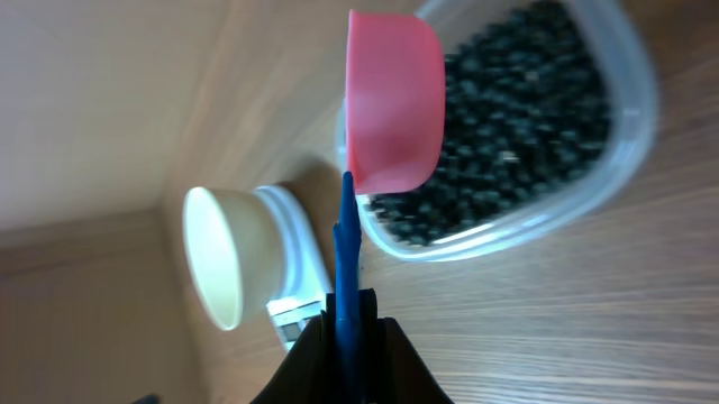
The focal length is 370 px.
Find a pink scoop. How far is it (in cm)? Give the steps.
Location: (396, 56)
Edges: (346, 102), (444, 102)
Size in pixels = 444 - 346 = 98 px
Actual size ≈ 3.5 cm
Distance = focal length * actual size / size in pixels = 370 * 3.5 / 98 = 13.2 cm
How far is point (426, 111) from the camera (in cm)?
12.8
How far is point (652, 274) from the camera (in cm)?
18.5
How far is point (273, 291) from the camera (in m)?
0.40
